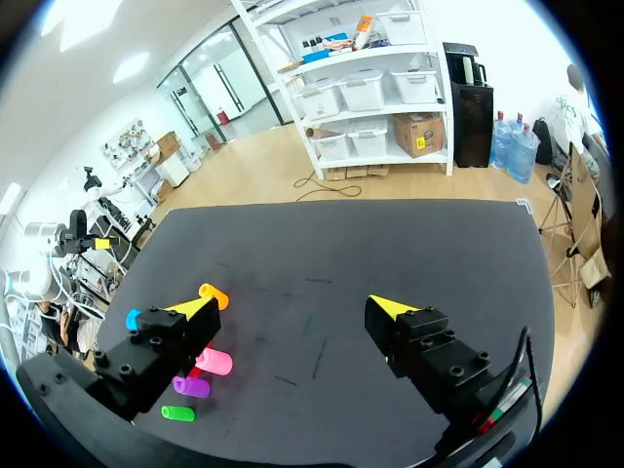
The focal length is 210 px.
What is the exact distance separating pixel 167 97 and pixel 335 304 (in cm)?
495.0

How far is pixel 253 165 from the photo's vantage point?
254.2 centimetres

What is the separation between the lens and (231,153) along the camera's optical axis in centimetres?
329.3

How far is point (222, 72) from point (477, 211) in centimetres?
386.5

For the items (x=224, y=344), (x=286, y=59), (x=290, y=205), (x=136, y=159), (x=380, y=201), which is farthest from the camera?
(x=136, y=159)

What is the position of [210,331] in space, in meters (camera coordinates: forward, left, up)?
(0.095, 0.049, -0.057)

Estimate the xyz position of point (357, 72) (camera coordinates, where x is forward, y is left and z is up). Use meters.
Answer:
(1.174, -0.428, 1.158)

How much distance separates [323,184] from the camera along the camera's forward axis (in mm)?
1710

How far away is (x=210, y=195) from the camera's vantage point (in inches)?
97.68

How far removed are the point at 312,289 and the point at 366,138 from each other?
129.7 cm

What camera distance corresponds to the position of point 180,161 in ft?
11.296

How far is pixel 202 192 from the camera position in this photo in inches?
104.59

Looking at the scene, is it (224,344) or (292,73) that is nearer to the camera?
(224,344)

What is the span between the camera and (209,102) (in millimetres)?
3154

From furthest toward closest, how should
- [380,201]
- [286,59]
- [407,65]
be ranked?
[286,59]
[407,65]
[380,201]

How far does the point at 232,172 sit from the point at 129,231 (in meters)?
1.896

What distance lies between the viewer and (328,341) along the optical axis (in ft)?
0.810

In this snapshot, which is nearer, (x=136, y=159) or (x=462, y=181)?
(x=462, y=181)

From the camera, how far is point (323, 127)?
1501 millimetres

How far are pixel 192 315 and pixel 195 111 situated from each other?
4522 mm

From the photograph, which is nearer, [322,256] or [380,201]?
[322,256]

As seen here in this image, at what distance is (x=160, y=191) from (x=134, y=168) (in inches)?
33.96

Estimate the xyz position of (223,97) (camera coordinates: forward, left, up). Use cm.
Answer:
(301.7, 138.2, 237.8)
